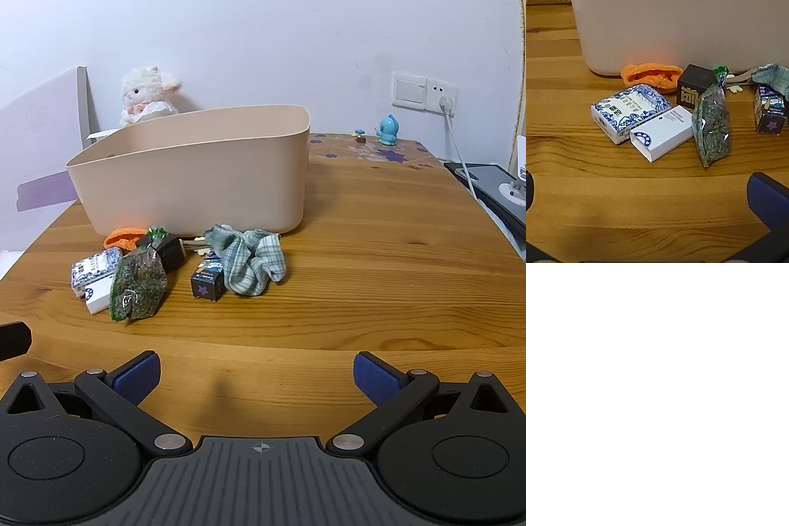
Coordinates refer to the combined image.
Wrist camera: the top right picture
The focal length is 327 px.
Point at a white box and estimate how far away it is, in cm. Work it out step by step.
Pixel: (663, 132)
Endpoints: (654, 117), (674, 148)
Apparent span = sqrt((674 - 654)**2 + (148 - 117)**2) = 37 px
Real span ~ 3.4 cm
Depth = focal length * real span / apparent span = 327 * 3.4 / 37 = 30.0 cm
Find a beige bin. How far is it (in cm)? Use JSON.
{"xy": [693, 8], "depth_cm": 31.1}
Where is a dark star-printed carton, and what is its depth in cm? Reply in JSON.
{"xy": [772, 112], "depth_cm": 28.7}
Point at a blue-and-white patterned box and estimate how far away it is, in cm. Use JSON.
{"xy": [630, 110], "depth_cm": 29.8}
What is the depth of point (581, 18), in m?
0.329
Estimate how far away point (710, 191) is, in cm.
25.2
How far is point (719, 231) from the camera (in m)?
0.223
